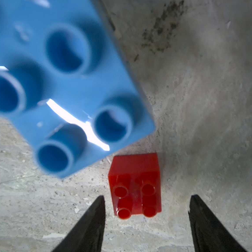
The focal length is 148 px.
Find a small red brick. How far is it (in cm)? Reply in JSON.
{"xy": [136, 185], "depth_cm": 8.8}
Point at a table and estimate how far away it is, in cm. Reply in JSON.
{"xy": [226, 125], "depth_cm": 10.0}
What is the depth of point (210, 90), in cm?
9.3
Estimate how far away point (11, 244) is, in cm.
13.0
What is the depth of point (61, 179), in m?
0.111
